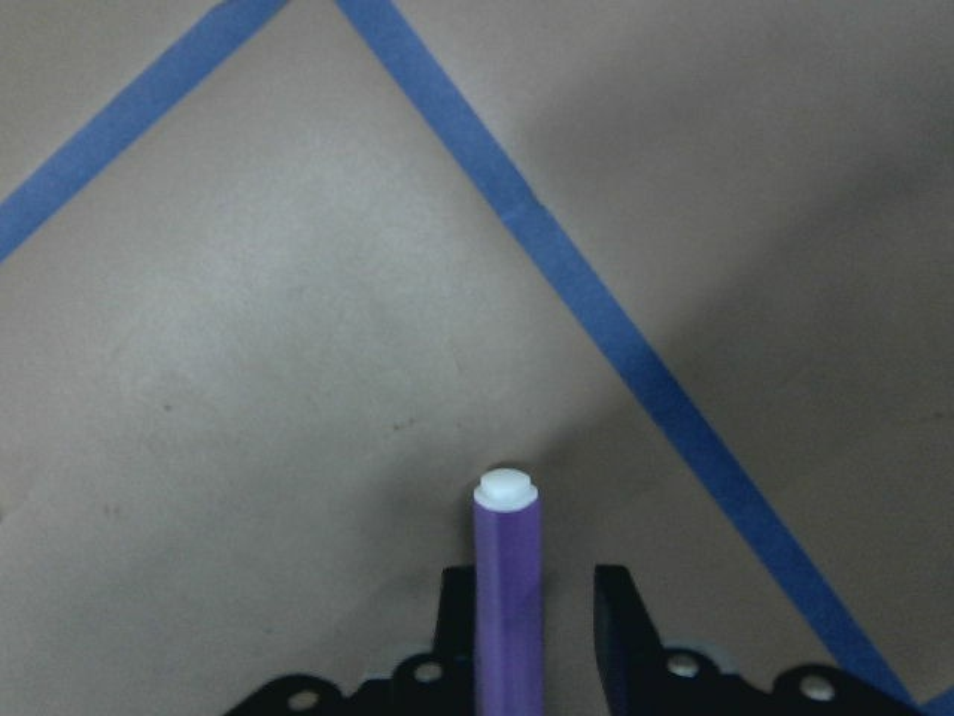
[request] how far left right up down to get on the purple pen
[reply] 6 millimetres to the left and 18 millimetres down
